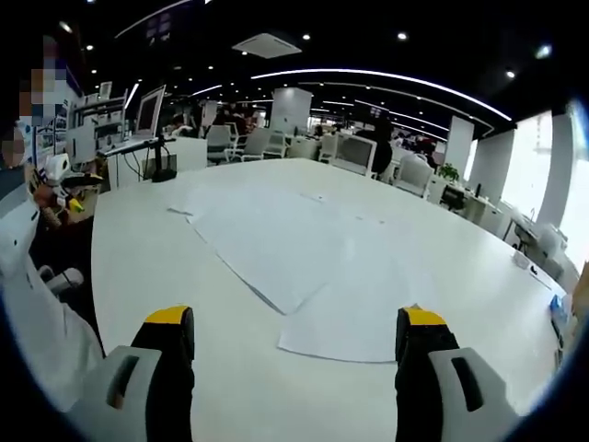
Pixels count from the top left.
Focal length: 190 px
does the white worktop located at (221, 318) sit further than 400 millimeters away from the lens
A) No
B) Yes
A) No
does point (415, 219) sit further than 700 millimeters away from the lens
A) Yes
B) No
B) No
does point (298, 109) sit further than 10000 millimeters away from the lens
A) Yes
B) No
B) No
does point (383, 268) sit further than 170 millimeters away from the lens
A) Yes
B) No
A) Yes
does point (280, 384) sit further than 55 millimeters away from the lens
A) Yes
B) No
A) Yes
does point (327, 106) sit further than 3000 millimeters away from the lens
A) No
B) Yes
B) Yes
